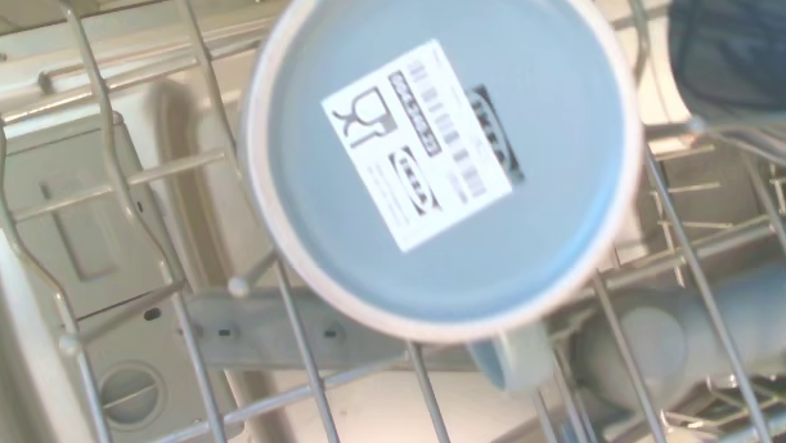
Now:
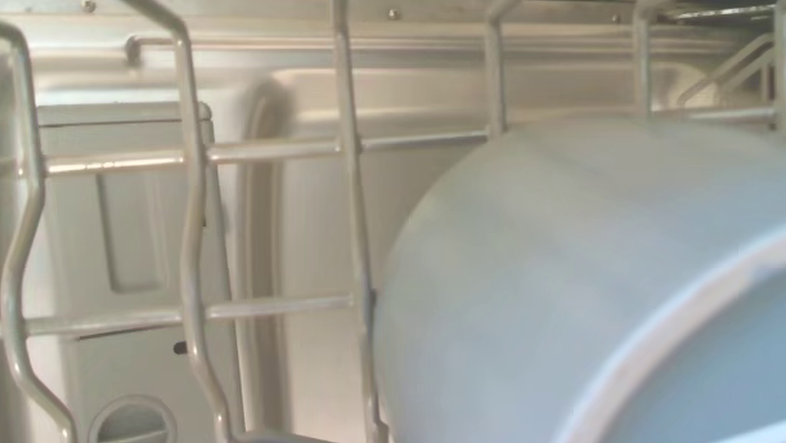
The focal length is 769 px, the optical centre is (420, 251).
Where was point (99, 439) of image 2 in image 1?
[104, 403]
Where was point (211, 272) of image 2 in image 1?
[159, 247]
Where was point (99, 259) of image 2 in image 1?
[63, 258]
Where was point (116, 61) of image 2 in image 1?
[33, 95]
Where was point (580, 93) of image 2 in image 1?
hidden
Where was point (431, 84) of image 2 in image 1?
hidden
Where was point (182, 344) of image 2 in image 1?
[150, 309]
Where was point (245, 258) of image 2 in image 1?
[186, 232]
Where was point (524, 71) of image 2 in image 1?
hidden
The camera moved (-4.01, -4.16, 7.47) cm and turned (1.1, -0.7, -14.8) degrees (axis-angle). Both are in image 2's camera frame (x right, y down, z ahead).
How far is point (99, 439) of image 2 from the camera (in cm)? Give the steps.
In image 1: (104, 403)
Lens distortion: small
Without the rotation = (104, 403) rotated by (-1.1, 0.7, 14.8) degrees = (84, 333)
Shift in y = 333 − 439 = -106 px
Pixels from centre = 333 − 251 = 82 px
Depth = (focal length × move down − pixels from centre × move ahead) / shift = (769 × (-4.16) − 82 × 7.47) / (-106) = (-3199.04 − 612.54) / (-106) = -3811.58 / (-106) = 36.0 cm
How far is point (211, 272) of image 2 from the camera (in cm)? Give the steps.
In image 1: (159, 247)
Lens distortion: small
Without the rotation = (159, 247) rotated by (-1.1, 0.7, 14.8) degrees = (177, 197)
Shift in y = 197 − 272 = -75 px
Pixels from centre = 197 − 251 = -54 px
Depth = (focal length × move down − pixels from centre × move ahead) / shift = (769 × (-4.16) − (-54) × 7.47) / (-75) = (-3199.04 − (-403.38)) / (-75) = -2795.66 / (-75) = 37.3 cm
